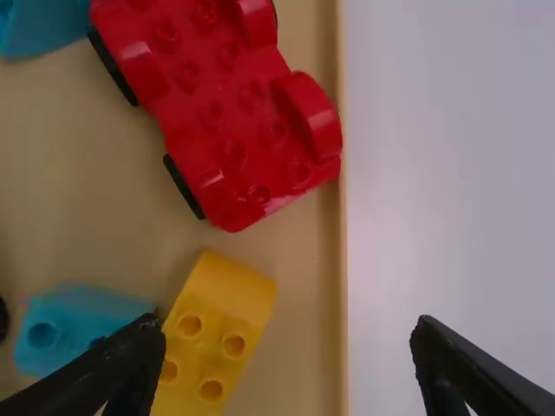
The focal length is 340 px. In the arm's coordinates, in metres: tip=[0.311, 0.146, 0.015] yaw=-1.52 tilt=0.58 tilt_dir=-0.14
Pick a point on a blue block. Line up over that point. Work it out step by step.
Blue block: at (74, 328)
Where the gripper would land: (276, 314)
Gap right in the picture ≈ -0.065 m
Gap up in the picture ≈ -0.001 m
Picture right, in the arm's axes = (cos(yaw), sin(yaw)) = (cos(-1.52), sin(-1.52)) = (0.051, -0.999)
Picture up, in the arm's axes = (-sin(yaw), cos(yaw)) = (0.999, 0.051)
Move = gap right × picture right + gap up × picture up = -0.065 × (0.051, -0.999) + (-0.001) × (0.999, 0.051) = (-0.004, 0.065) m
Target = tip + move = (0.311, 0.146) + (-0.004, 0.065) = (0.307, 0.211) m
Length of the move = √((-0.004)² + 0.065²) = 0.065 m
Lined up before moving (within 0.02 m)? 0.065 ≥ 0.02, so no
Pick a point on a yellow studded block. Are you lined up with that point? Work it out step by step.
Yellow studded block: at (212, 338)
Where the gripper would land: (276, 314)
Gap right in the picture ≈ -0.022 m
Gap up in the picture ≈ -0.006 m
Picture right, in the arm's axes = (cos(yaw), sin(yaw)) = (cos(-1.52), sin(-1.52)) = (0.051, -0.999)
Picture up, in the arm's axes = (-sin(yaw), cos(yaw)) = (0.999, 0.051)
Move = gap right × picture right + gap up × picture up = -0.022 × (0.051, -0.999) + (-0.006) × (0.999, 0.051) = (-0.007, 0.022) m
Target = tip + move = (0.311, 0.146) + (-0.007, 0.022) = (0.304, 0.168) m
Length of the move = √((-0.007)² + 0.022²) = 0.023 m
Lined up (within 0.02 m)? 0.023 ≥ 0.02, so no
